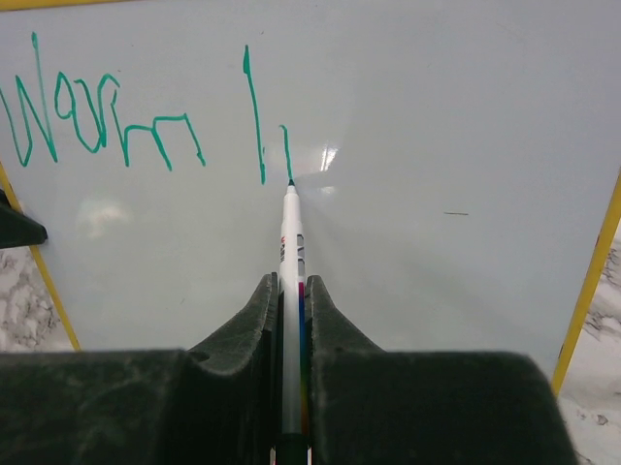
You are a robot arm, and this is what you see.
Checking: how far is pixel (117,141) from my camera right now?
Answer: about 20.9 centimeters
Which is at a greater distance from the camera, pixel (456,187) or pixel (457,299)?
Answer: pixel (457,299)
How far away does pixel (229,162) sit from the point where this was shot?
Answer: about 19.9 centimeters
what is distance of pixel (458,279) to the camera
Answer: about 20.1 centimeters
From the camera's point of view, which is nearer: pixel (48,84) or pixel (488,163)?
Answer: pixel (488,163)
Could you tell me how far apart pixel (229,162) and pixel (117,141) really are?
Answer: about 6.7 centimeters
